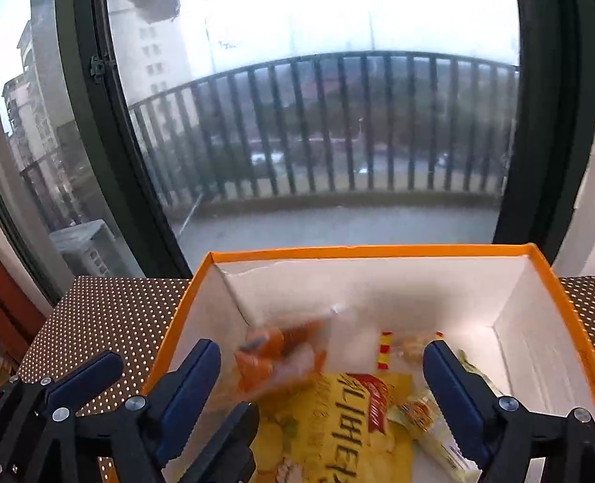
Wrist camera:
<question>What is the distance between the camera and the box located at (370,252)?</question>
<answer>22.8 centimeters or so.</answer>
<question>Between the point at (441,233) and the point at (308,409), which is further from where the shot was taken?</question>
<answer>The point at (441,233) sits farther back.</answer>
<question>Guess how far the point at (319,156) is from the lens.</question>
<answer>Estimated at 47.9 centimeters.</answer>
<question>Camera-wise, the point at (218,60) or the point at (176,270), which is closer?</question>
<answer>Pretty sure it's the point at (218,60).</answer>
